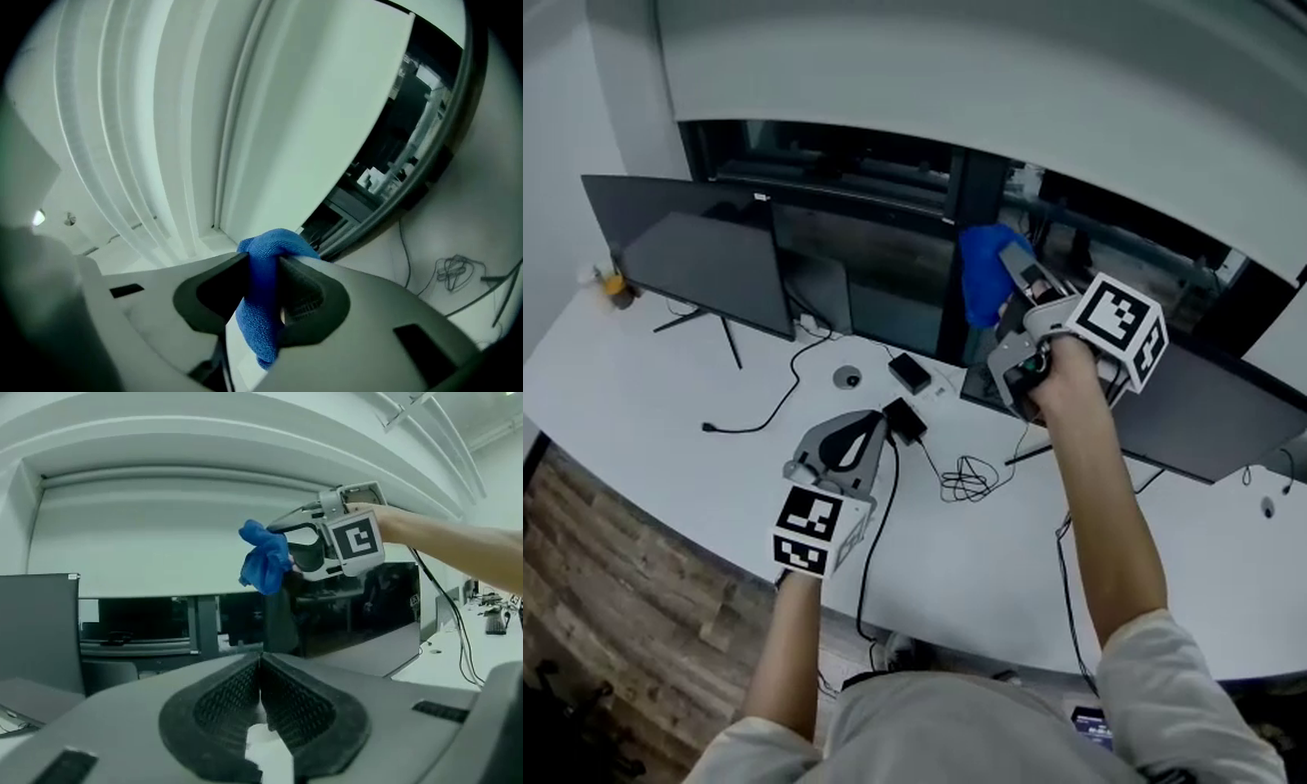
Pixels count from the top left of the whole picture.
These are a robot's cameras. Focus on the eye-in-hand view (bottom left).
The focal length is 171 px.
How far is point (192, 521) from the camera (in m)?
0.73
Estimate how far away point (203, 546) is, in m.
0.73
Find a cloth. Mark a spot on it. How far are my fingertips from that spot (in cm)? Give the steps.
Where the fingertips would meet: pixel (268, 645), depth ≈ 11.0 cm
Cloth: pixel (264, 558), depth ≈ 25.6 cm
Ahead = object depth - fingertip depth = 25.6 - 11.0 = 14.6 cm
Right of the fingertips ≈ 0.3 cm
Down from the fingertips ≈ -6.4 cm
Distance = sqrt(ahead^2 + right^2 + down^2) = sqrt(14.6^2 + 0.3^2 + (-6.4)^2) = 15.9 cm
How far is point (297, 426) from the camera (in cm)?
75.4
